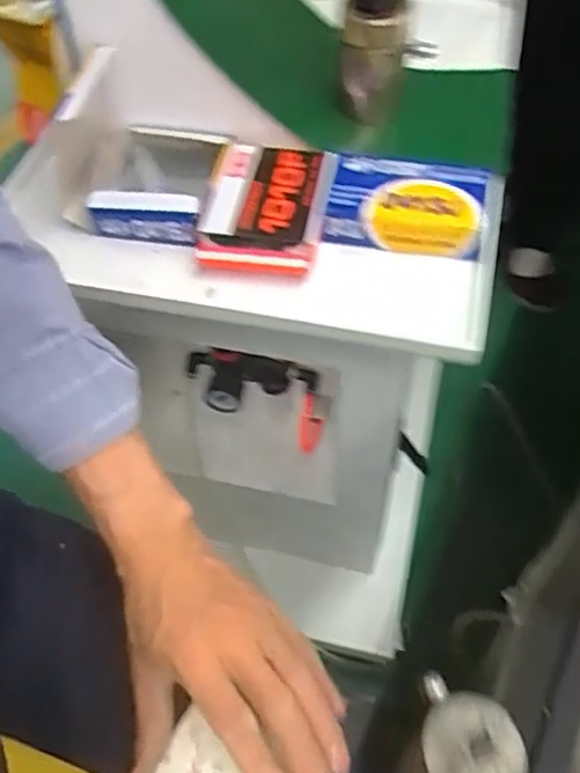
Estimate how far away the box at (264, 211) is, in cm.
53.3
